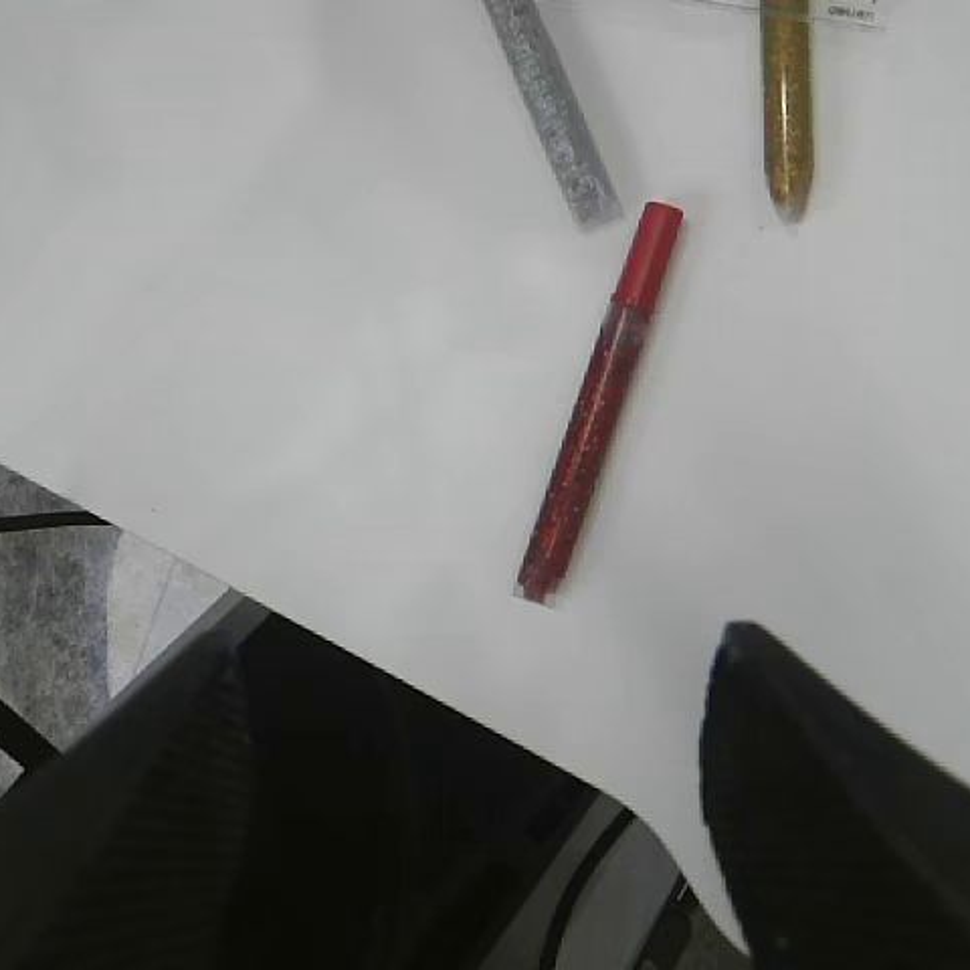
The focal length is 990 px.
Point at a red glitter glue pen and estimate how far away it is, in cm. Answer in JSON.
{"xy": [625, 328], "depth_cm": 30.5}
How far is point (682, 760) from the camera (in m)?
0.313
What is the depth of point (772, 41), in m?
0.292
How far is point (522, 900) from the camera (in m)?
0.694
